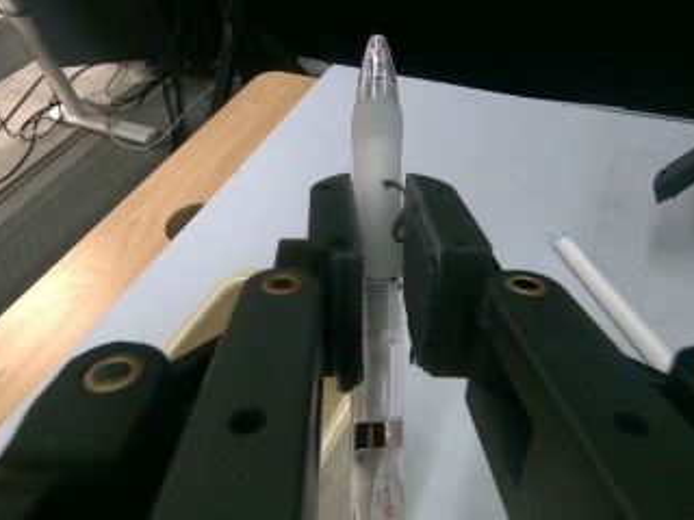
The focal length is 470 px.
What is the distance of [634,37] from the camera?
678 millimetres

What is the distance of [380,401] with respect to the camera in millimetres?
96

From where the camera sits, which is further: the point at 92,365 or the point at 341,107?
the point at 341,107

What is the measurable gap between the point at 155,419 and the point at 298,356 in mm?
20

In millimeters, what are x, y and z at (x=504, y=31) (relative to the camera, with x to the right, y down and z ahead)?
(257, -374, 765)

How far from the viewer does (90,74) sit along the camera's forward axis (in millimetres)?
1932

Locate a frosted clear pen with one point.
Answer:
(376,163)

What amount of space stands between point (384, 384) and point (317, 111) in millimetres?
417

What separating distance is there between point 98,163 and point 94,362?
5.632ft

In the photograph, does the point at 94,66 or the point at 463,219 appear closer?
the point at 463,219

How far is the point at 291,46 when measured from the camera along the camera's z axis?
4.779 feet

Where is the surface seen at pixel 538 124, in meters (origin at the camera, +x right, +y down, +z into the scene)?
(0.175, -0.124, 0.429)

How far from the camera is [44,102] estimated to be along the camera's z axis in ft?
5.985

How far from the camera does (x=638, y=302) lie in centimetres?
30.0

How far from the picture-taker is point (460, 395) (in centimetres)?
27.2

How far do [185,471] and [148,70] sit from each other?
7.010ft

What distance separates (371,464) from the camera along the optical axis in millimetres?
95

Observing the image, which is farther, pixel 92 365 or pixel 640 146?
pixel 640 146
